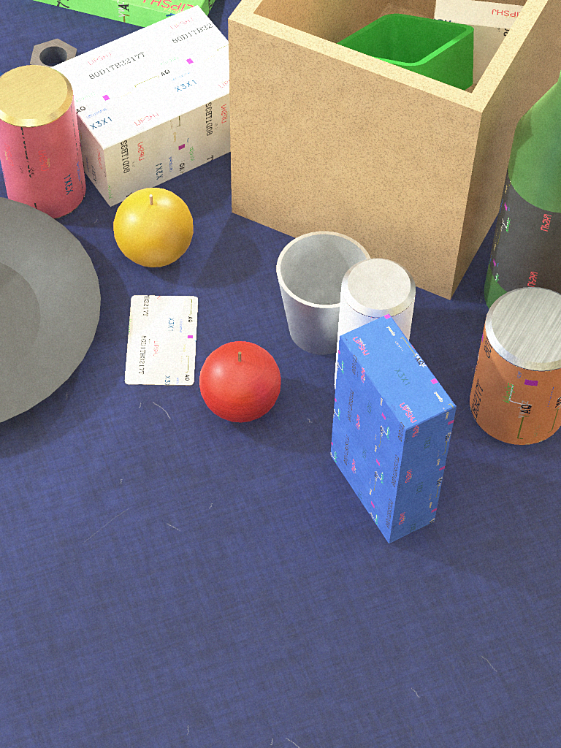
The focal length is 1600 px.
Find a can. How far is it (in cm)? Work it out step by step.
Location: (40, 140)
Endpoints: (28, 65), (48, 215)
Size in the image = sqrt((48 - 28)^2 + (215 - 65)^2) = 151 px
True size: about 12.7 cm
Depth = focal length * true size / size in the image = 1600 * 12.7 / 151 = 134.6 cm
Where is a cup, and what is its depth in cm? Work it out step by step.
Location: (315, 283)
Endpoints: (294, 341), (333, 232)
Size in the image = sqrt((333 - 294)^2 + (341 - 232)^2) = 116 px
True size: about 9.3 cm
Depth = focal length * true size / size in the image = 1600 * 9.3 / 116 = 128.3 cm
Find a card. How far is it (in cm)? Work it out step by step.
Location: (161, 340)
Endpoints: (128, 338), (195, 342)
Size in the image = sqrt((195 - 128)^2 + (342 - 338)^2) = 67 px
True size: about 5.3 cm
Depth = focal length * true size / size in the image = 1600 * 5.3 / 67 = 126.6 cm
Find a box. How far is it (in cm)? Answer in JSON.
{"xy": [390, 427], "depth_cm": 106.6}
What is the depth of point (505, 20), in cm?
137.2
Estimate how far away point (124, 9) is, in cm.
145.4
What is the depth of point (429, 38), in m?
1.366
